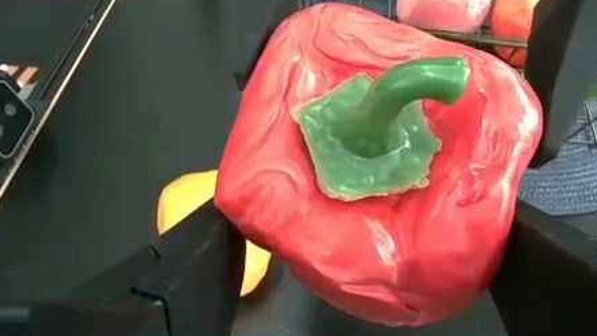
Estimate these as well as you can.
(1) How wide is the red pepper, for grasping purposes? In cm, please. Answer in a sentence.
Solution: To fit around the red pepper, the fingers should spread 5.9 centimetres.
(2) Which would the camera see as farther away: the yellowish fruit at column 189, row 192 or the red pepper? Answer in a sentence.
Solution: In this photo, of the yellowish fruit at column 189, row 192 and the red pepper, the more distant one is the yellowish fruit.
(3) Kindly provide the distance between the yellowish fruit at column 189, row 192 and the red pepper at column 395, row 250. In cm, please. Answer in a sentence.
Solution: The yellowish fruit at column 189, row 192 and the red pepper at column 395, row 250 are 17.6 centimetres apart.
